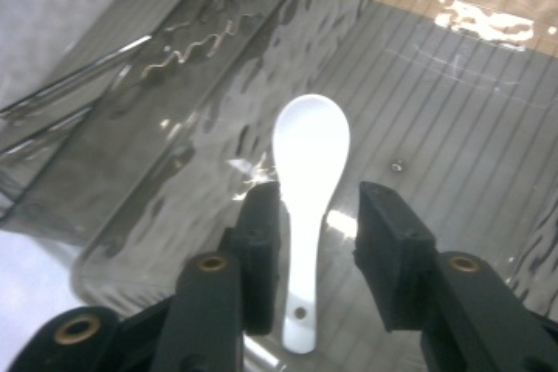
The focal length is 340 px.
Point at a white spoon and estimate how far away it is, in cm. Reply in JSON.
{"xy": [310, 129], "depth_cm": 18.9}
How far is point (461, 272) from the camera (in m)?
0.066
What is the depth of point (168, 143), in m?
0.136
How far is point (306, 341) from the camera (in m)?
0.163
